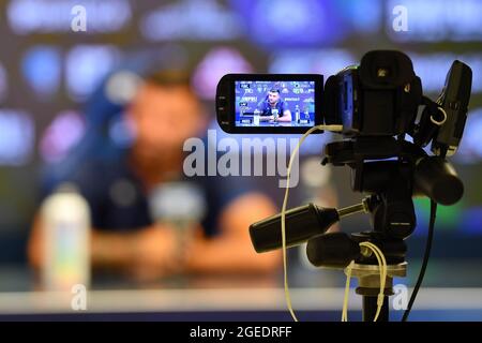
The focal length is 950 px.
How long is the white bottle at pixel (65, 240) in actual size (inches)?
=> 9.5 in
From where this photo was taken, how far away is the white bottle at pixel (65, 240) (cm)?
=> 212.9 cm
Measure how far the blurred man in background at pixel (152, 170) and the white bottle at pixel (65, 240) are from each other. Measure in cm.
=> 25.0 cm
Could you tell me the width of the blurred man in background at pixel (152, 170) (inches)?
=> 18.4 in
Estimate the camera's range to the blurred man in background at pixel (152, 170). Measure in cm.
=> 212.8 cm
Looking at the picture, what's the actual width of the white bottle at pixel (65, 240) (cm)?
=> 10.4 cm
